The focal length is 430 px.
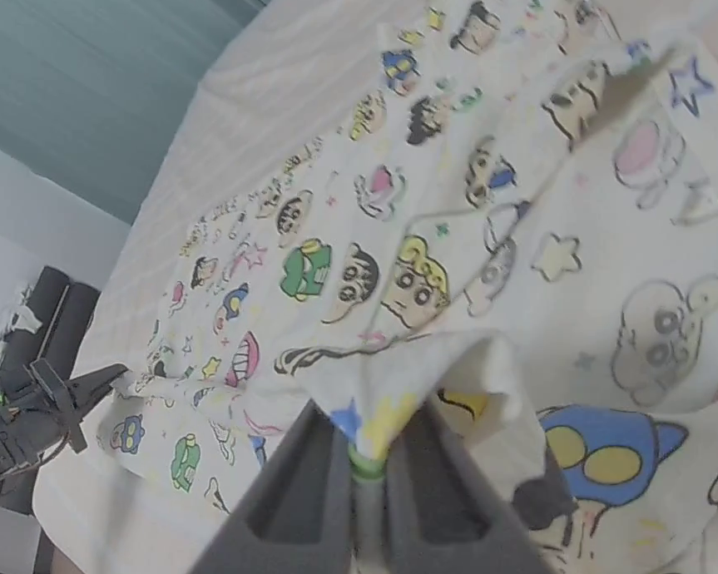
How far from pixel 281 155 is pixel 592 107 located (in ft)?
1.235

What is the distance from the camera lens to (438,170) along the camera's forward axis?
0.814ft

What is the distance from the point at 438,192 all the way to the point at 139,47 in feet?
5.767

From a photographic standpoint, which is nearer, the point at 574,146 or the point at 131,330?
the point at 574,146

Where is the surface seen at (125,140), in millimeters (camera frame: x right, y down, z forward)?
(-1144, -651, 1840)

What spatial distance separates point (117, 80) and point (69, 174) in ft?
2.467

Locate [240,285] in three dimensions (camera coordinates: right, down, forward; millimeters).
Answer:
(-113, 2, 412)

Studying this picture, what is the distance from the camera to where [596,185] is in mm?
176

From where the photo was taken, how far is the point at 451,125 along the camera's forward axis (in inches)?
9.98

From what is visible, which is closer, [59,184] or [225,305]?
[225,305]

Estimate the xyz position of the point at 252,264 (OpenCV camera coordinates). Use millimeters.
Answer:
(-101, -19, 411)

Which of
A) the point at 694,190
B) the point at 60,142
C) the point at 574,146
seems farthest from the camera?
the point at 60,142

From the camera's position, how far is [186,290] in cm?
52.4

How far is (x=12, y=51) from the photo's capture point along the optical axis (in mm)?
1361

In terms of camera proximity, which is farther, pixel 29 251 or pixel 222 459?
pixel 29 251

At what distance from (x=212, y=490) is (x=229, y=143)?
558 millimetres

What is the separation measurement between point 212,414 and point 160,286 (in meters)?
0.371

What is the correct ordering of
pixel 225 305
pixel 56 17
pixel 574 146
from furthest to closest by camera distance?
pixel 56 17
pixel 225 305
pixel 574 146

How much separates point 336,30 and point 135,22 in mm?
1333

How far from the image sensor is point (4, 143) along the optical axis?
5.900 ft

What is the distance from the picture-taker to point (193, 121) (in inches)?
43.26

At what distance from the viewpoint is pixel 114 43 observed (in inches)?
55.45

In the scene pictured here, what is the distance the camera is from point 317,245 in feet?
1.084
